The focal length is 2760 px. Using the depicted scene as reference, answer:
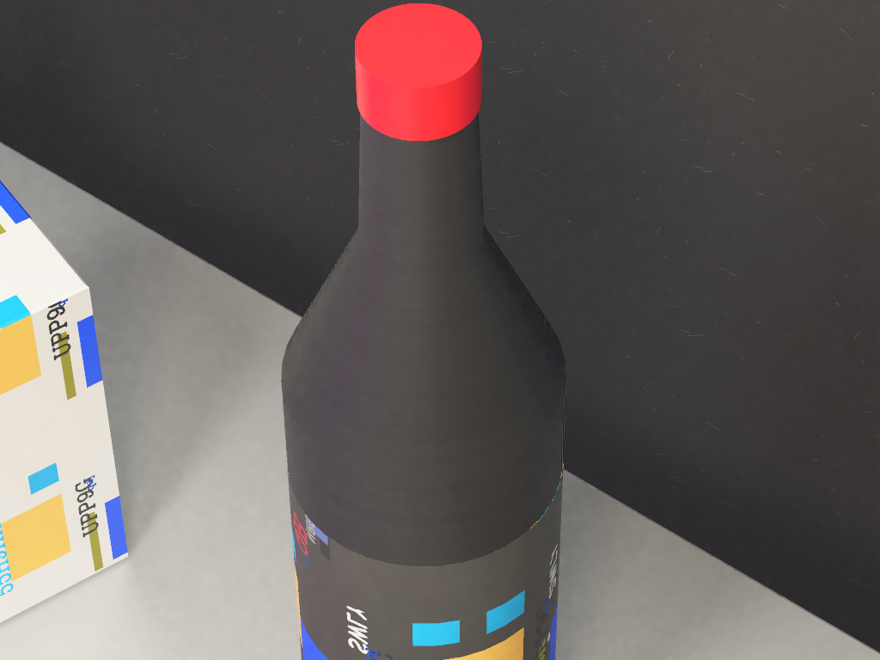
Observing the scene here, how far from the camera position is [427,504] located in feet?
2.351

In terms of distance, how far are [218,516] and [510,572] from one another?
0.212 metres

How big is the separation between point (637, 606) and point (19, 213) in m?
0.241

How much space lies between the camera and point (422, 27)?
655mm

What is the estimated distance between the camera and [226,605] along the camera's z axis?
91.5 cm

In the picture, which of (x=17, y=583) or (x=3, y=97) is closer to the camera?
(x=17, y=583)

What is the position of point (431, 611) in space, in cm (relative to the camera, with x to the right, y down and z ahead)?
(-0.2, 7.6, 75.0)

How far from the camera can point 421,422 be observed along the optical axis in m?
0.703

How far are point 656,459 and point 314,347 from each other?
0.459 meters

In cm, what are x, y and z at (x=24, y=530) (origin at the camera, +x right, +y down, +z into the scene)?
(-13.3, 6.4, 88.7)

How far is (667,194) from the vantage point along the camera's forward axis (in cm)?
104.4

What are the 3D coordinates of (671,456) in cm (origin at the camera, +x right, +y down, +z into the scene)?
(9.6, 5.3, 114.6)

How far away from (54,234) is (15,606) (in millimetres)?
178

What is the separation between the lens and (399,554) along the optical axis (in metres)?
0.733

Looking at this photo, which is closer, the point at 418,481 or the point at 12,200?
the point at 418,481

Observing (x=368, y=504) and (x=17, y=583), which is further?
(x=17, y=583)

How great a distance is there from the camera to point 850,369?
103.8 centimetres

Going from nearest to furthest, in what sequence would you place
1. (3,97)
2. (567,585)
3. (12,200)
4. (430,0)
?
(12,200)
(567,585)
(430,0)
(3,97)

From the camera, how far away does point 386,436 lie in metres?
0.706

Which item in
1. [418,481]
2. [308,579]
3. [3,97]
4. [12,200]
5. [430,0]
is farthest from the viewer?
[3,97]

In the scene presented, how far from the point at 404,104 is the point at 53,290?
0.715 feet

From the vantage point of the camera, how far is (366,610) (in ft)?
2.480

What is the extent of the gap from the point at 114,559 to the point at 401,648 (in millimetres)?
189
